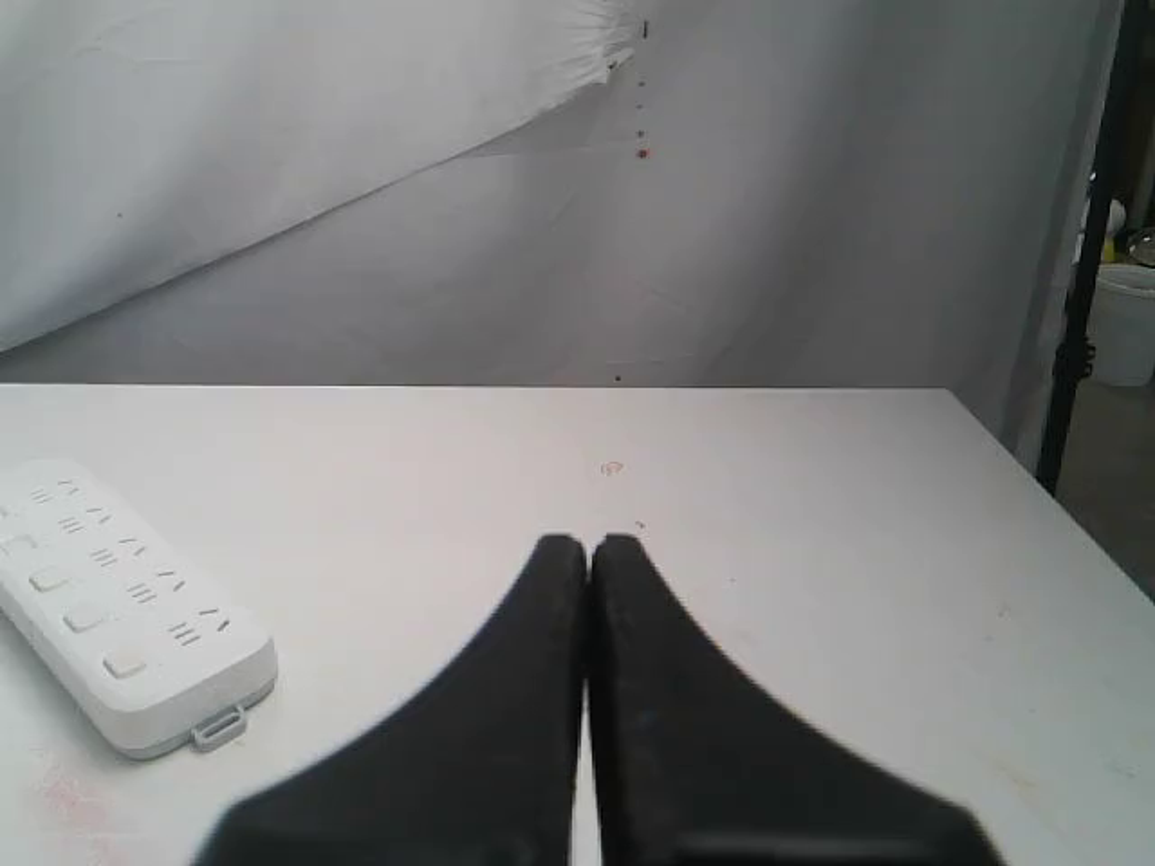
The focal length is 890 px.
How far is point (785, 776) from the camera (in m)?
0.062
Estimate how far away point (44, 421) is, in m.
0.614
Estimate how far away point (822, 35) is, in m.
0.736
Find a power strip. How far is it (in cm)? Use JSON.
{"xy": [147, 641], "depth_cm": 38.4}
